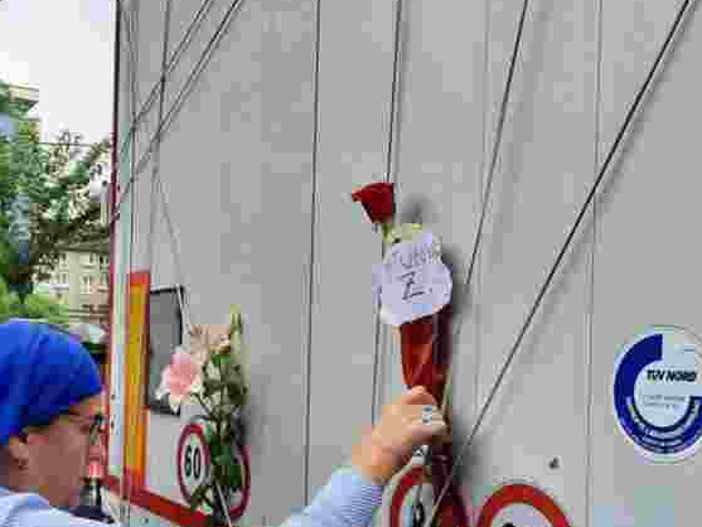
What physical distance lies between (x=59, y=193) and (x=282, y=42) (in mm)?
27760

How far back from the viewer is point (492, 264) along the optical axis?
1445mm

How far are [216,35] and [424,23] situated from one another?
2.78 feet

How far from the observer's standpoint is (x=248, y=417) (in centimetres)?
206

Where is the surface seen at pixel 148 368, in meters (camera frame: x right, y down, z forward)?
(-0.55, 0.29, 2.68)

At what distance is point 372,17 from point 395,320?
1.84ft

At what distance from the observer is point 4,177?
925 inches

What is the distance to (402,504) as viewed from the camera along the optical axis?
161cm

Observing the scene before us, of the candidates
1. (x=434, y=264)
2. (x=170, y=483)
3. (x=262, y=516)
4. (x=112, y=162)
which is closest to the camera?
(x=434, y=264)

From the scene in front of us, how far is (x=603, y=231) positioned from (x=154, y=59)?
1.79 meters

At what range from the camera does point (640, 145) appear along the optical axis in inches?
48.9

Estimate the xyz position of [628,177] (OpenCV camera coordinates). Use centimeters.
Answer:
(33, -10, 125)

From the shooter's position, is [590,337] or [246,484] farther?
[246,484]

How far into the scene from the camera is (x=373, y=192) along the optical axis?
163 centimetres

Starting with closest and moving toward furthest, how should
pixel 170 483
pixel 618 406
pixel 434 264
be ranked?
pixel 618 406
pixel 434 264
pixel 170 483

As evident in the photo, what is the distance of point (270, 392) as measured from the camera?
6.47ft

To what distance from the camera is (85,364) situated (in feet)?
5.06

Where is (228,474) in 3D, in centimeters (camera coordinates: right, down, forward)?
(-26, 45, 209)

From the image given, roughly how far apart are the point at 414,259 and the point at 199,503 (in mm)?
923

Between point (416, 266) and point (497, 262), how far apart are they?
153 millimetres

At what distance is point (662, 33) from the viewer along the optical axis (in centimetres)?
124

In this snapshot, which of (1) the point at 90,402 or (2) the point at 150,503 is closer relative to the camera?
(1) the point at 90,402

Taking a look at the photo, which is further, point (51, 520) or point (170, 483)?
point (170, 483)
